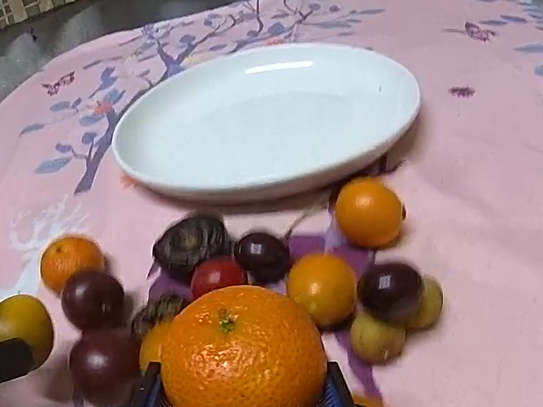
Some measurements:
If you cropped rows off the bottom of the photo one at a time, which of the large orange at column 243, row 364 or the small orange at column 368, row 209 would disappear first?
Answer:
The large orange.
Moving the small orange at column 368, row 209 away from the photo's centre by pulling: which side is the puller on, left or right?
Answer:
Right.
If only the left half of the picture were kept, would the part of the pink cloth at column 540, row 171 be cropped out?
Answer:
Yes.
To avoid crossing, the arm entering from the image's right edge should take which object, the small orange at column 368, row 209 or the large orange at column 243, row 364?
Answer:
The small orange.
